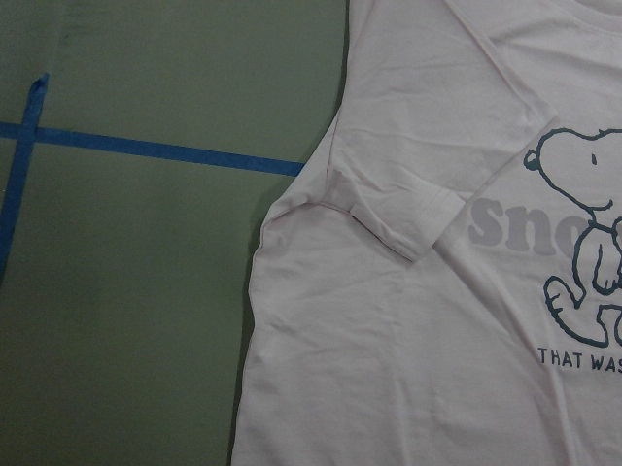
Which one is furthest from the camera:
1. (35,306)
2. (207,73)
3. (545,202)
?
(545,202)

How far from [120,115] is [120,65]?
0.036 meters

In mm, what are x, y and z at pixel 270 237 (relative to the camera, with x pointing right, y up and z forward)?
(-27, -1, 294)

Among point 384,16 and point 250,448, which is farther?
point 384,16

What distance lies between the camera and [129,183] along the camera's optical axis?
0.288m

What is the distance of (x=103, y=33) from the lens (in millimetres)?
304

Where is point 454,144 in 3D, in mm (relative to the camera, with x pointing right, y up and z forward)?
(105, 67, 331)

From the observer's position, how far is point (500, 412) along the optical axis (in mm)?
299

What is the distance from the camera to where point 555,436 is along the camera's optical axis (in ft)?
0.991

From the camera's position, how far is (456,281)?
0.311 metres

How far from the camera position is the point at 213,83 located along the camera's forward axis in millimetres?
310

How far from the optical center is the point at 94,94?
29.5 centimetres

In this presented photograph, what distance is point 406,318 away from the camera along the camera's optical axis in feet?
0.988

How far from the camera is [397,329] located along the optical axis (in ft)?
0.980

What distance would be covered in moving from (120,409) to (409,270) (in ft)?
0.653

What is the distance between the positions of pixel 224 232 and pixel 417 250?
13.0 centimetres

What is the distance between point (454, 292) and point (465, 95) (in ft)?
0.489

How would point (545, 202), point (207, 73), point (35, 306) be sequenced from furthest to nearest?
point (545, 202) → point (207, 73) → point (35, 306)

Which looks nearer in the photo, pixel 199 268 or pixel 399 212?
pixel 199 268

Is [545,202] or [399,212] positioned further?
[545,202]

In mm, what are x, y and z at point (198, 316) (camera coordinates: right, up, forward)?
(-70, -50, 280)

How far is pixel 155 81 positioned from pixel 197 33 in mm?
47

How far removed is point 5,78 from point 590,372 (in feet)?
1.439
